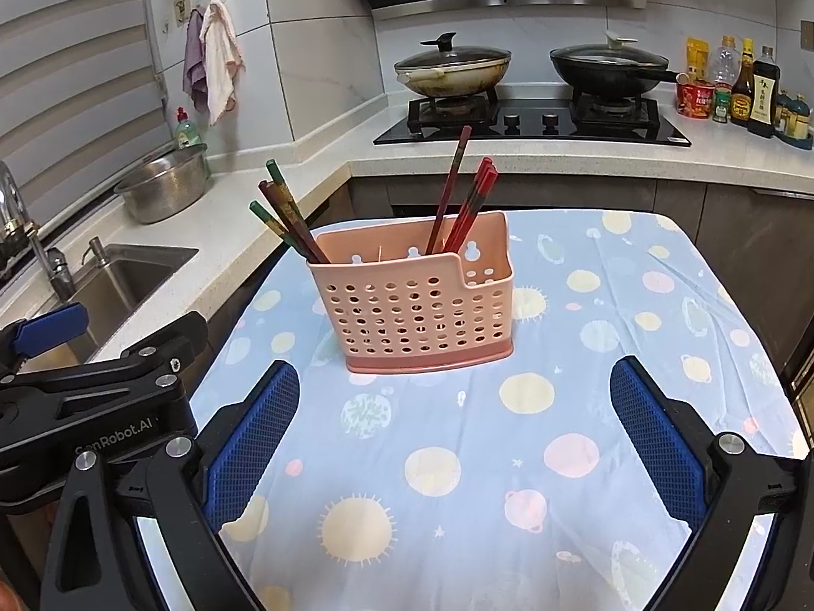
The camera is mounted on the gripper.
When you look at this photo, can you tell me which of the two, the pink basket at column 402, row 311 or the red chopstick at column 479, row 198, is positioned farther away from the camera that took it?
The pink basket.

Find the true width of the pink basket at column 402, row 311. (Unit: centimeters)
17.9 centimeters.

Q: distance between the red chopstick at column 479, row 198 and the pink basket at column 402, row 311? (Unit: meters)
0.130 meters.

